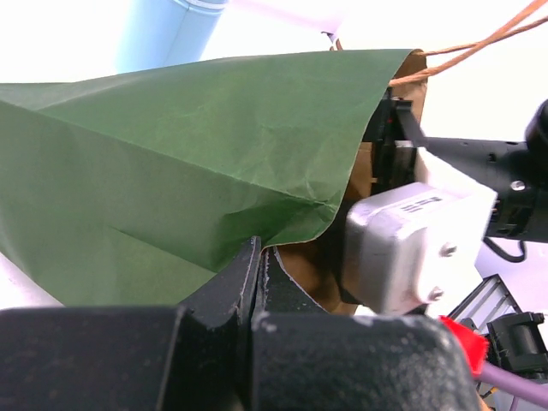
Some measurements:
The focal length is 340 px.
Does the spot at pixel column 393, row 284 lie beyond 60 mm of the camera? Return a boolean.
true
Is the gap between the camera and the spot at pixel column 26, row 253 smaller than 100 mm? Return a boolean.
false
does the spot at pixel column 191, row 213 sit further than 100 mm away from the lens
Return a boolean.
true
